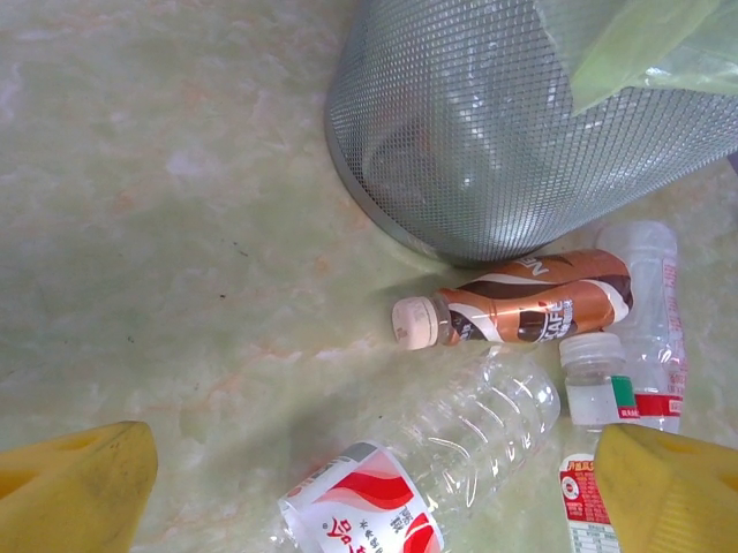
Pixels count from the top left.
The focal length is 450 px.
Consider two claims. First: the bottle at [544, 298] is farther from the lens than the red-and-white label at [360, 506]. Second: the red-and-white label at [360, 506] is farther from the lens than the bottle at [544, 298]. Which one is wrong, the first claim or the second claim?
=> The second claim.
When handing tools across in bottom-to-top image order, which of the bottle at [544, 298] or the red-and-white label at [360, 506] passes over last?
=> The bottle.
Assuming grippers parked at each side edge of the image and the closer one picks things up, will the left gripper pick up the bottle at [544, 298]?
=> No.
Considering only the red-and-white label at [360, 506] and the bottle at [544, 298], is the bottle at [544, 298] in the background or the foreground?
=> The background.
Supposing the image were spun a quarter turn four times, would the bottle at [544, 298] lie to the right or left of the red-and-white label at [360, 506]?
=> Right.
